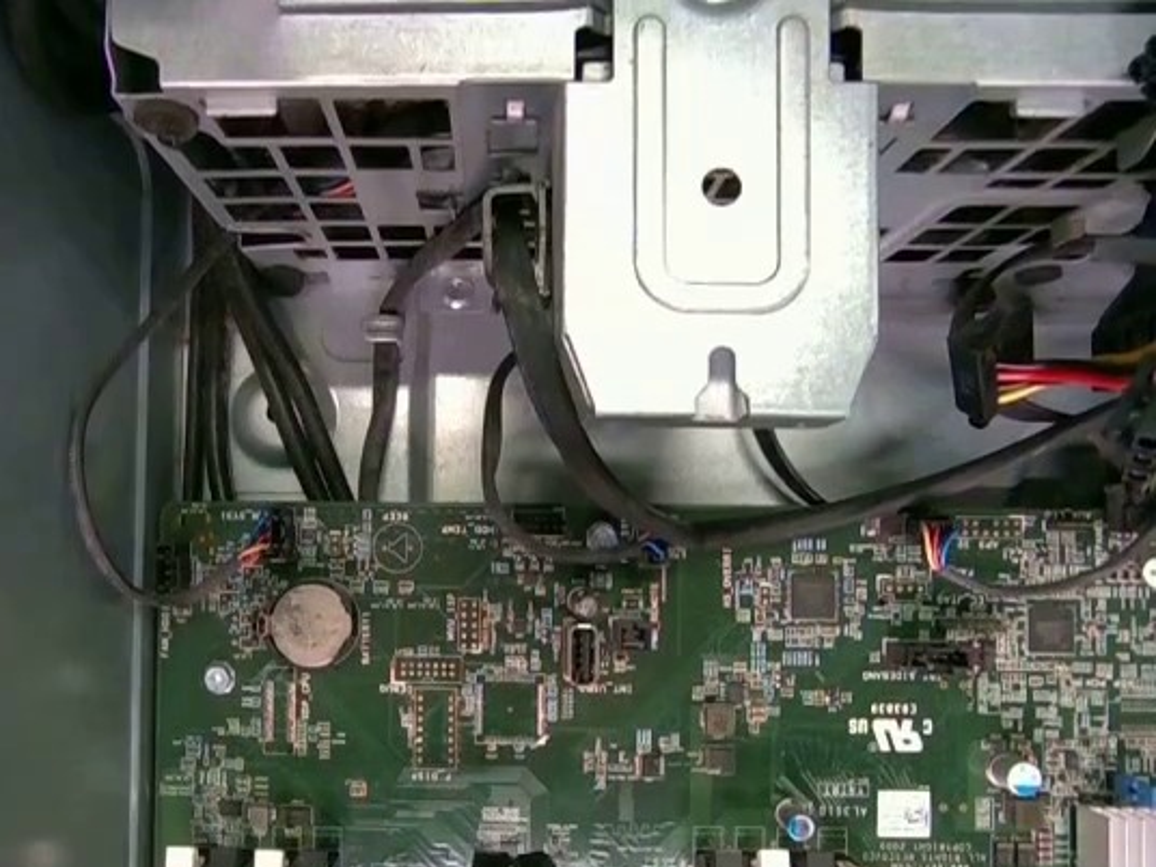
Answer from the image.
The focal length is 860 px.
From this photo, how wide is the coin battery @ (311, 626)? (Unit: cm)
Maybe 2.2 centimeters.
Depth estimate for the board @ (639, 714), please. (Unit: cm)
Roughly 20.9 centimeters.
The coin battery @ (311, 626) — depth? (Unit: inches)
Approximately 8.1 inches.
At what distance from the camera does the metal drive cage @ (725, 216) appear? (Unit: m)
I'd say 0.129 meters.
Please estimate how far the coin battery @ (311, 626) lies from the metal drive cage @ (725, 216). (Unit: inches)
Looks like 5.1 inches.
